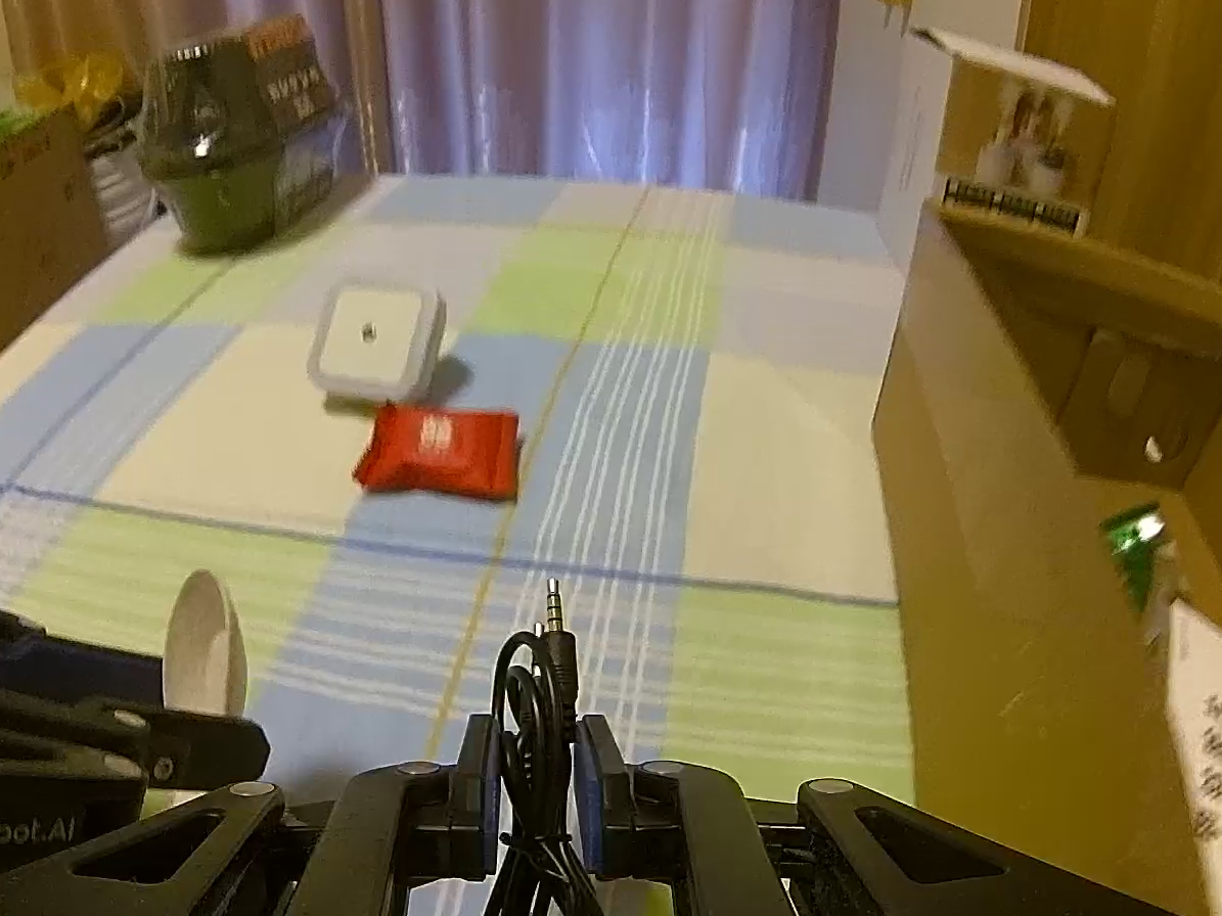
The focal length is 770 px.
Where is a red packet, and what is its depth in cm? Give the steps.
Pixel: (422, 446)
Endpoints: (368, 446), (517, 456)
Size in the image = √((517 − 368)² + (456 − 446)²) = 149 px
Real size ≈ 6.7 cm
Depth = focal length × real size / size in the image = 770 × 6.7 / 149 = 34.6 cm
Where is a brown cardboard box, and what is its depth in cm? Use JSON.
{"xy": [1064, 380], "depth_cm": 30.6}
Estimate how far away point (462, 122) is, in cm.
134.1
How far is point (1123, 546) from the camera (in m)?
0.245
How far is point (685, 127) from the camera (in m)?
1.295
